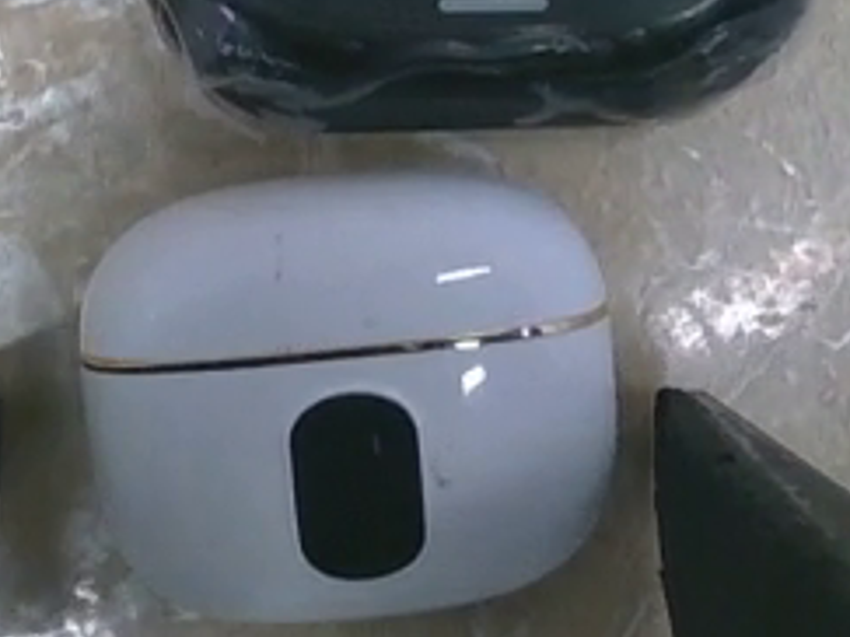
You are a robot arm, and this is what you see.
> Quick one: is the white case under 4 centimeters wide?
no
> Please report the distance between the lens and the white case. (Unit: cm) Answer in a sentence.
It's about 12.8 centimeters away.
